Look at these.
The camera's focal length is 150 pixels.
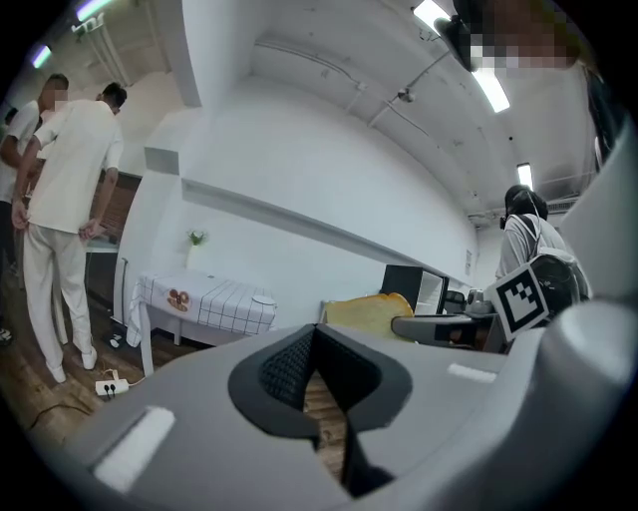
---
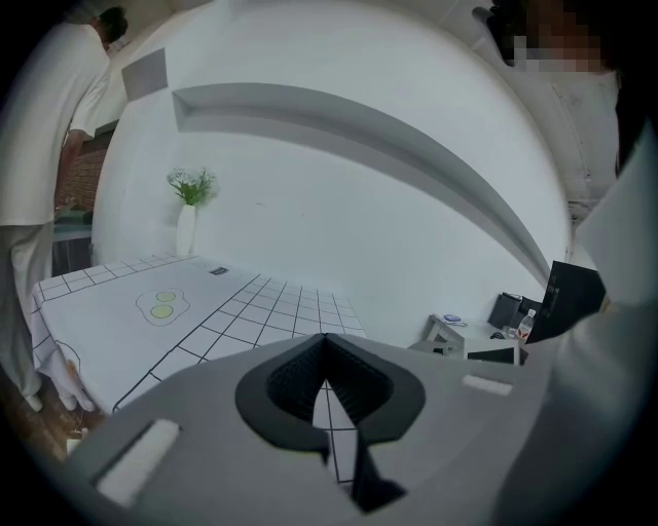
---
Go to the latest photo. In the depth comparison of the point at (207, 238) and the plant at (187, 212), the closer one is the plant at (187, 212).
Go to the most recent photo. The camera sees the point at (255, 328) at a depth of 290 millimeters.
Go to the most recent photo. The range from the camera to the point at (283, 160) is 504 millimeters.
